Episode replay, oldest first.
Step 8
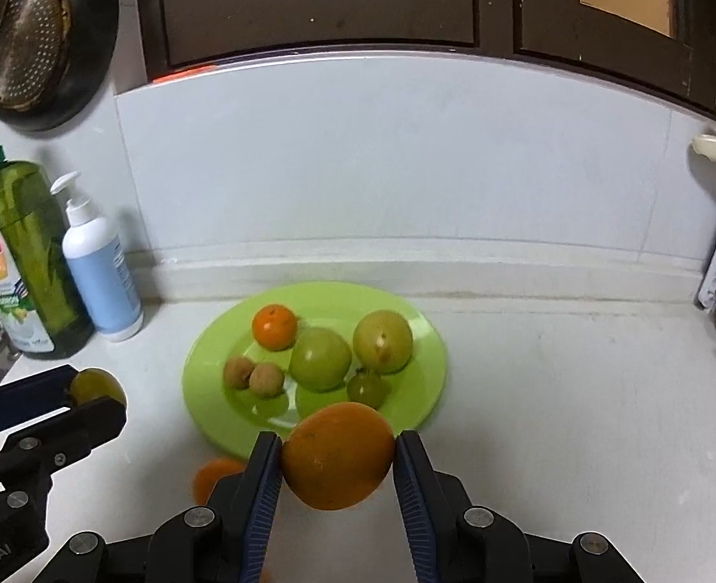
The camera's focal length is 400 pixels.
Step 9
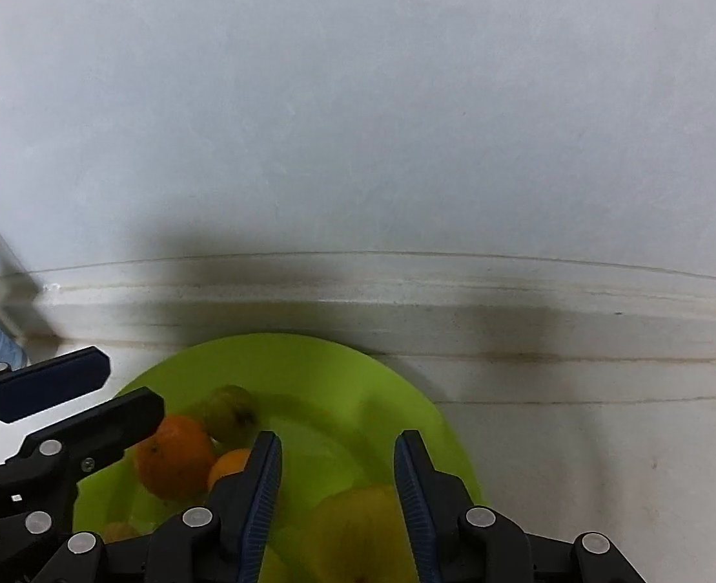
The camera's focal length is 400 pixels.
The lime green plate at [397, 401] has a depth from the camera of 19 cm.
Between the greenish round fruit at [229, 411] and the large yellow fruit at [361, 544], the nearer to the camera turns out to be the large yellow fruit.
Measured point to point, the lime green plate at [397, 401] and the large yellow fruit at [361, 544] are 8 cm apart.
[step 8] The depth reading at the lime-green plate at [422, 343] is 34 cm.
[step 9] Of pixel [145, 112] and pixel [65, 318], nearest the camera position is pixel [145, 112].
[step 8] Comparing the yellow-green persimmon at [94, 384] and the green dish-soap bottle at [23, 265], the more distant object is the green dish-soap bottle.
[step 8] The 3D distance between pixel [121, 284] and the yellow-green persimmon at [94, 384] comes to 26 cm.
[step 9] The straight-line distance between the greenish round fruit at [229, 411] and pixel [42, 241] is 17 cm.
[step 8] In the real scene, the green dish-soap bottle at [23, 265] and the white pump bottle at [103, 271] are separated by 9 cm, point to point.
